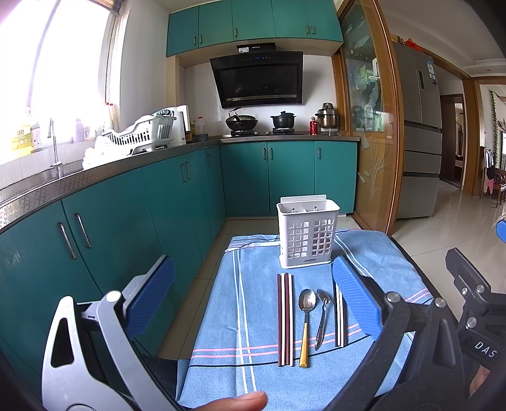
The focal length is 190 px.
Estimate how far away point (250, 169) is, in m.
1.735
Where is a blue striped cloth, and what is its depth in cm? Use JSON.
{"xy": [231, 363], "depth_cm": 23.6}
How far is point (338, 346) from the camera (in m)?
0.244
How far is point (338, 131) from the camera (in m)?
1.932
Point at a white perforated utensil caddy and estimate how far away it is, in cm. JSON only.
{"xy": [308, 218], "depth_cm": 42.8}
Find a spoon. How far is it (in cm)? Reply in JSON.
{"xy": [308, 297], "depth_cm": 36.0}
